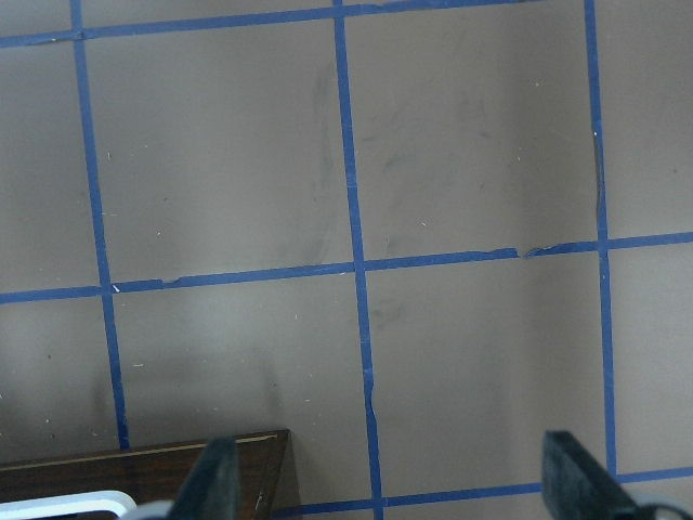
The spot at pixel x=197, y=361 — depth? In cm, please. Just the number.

49.0

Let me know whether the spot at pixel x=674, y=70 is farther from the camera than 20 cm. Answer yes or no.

Yes

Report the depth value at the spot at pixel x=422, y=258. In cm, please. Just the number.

48.7

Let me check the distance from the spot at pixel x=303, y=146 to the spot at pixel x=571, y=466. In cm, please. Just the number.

39.7

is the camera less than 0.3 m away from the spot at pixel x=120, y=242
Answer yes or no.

No

